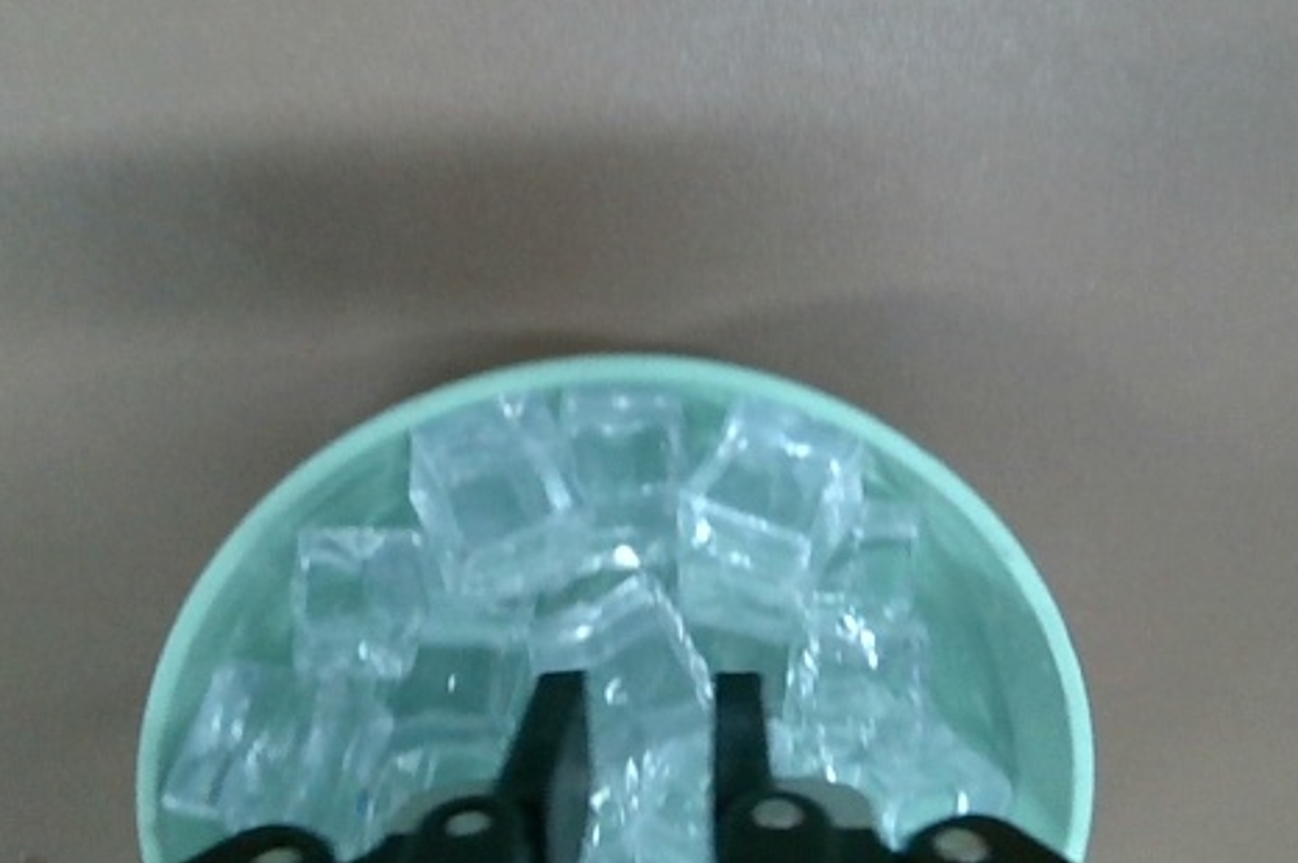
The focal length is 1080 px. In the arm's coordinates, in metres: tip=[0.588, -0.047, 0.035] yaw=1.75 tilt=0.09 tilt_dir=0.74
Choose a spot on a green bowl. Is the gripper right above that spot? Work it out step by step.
Green bowl: at (1006, 683)
Where the gripper would land: (648, 726)
Error right in the picture ≈ 0.053 m
Error up in the picture ≈ 0.009 m
Picture right, in the arm's axes = (cos(yaw), sin(yaw)) = (cos(1.75), sin(1.75)) = (-0.178, 0.984)
Picture up, in the arm's axes = (-sin(yaw), cos(yaw)) = (-0.984, -0.178)
Move = error right · picture right + error up · picture up = 0.053 · (-0.178, 0.984) + 0.009 · (-0.984, -0.178) = (-0.018, 0.051) m
Goal = tip + move = (0.588, -0.047) + (-0.018, 0.051) = (0.570, 0.004) m
Length of the move = √((-0.018)² + 0.051²) = 0.054 m
Lined up (within 0.02 m)? 0.054 ≥ 0.02, so no
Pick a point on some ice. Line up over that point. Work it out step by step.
Ice: at (363, 580)
Where the gripper would land: (648, 726)
Error right in the picture ≈ -0.041 m
Error up in the picture ≈ 0.026 m
Picture right, in the arm's axes = (cos(yaw), sin(yaw)) = (cos(1.75), sin(1.75)) = (-0.178, 0.984)
Picture up, in the arm's axes = (-sin(yaw), cos(yaw)) = (-0.984, -0.178)
Move = error right · picture right + error up · picture up = -0.041 · (-0.178, 0.984) + 0.026 · (-0.984, -0.178) = (-0.018, -0.045) m
Goal = tip + move = (0.588, -0.047) + (-0.018, -0.045) = (0.570, -0.092) m
Length of the move = √((-0.018)² + (-0.045)²) = 0.048 m
Lined up before the move (within 0.02 m)? 0.048 ≥ 0.02, so no
